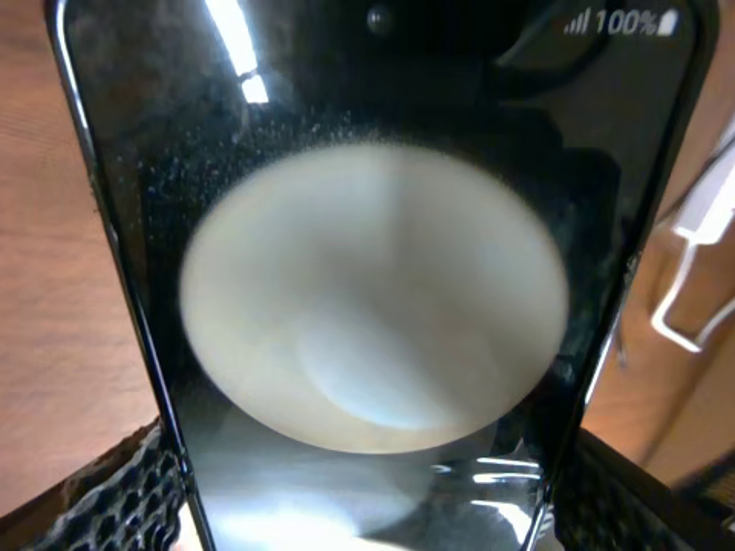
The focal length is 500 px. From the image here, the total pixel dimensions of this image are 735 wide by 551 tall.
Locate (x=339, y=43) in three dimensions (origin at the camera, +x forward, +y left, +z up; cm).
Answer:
(5.6, 0.3, 2.6)

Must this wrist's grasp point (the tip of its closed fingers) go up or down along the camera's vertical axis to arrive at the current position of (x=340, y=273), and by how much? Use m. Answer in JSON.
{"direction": "up", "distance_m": 0.034}

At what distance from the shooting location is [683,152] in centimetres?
42.5

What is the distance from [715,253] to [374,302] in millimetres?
647

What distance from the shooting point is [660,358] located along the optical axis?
2.053 feet

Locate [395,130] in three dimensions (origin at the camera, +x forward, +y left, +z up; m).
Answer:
(0.060, -0.003, 0.018)

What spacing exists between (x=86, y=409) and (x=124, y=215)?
193mm

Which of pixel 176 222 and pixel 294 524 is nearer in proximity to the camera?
pixel 176 222

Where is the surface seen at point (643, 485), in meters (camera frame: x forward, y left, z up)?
(0.068, -0.039, -0.030)

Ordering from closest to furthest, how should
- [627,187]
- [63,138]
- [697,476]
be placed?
[627,187] → [63,138] → [697,476]

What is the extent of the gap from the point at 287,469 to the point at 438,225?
56mm

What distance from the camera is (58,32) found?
2.17 inches

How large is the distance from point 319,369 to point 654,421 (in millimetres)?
826

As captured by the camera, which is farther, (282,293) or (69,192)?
(69,192)

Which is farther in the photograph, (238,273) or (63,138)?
(63,138)

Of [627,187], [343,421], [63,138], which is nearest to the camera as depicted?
[627,187]

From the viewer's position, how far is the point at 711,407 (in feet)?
2.50

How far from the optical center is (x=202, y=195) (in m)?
0.06

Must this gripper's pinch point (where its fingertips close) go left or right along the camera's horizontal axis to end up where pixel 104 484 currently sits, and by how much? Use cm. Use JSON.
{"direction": "left", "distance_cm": 3.7}

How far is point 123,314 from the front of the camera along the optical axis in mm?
211

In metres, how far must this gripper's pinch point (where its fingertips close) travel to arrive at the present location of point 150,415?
0.18

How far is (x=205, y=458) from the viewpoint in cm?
9.0

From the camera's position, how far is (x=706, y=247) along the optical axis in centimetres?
55.0

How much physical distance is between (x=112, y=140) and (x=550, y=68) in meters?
0.05

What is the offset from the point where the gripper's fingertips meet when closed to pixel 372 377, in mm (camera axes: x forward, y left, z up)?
(-16, 0, 18)

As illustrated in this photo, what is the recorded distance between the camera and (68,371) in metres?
0.21

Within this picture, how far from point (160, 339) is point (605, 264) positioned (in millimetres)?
66
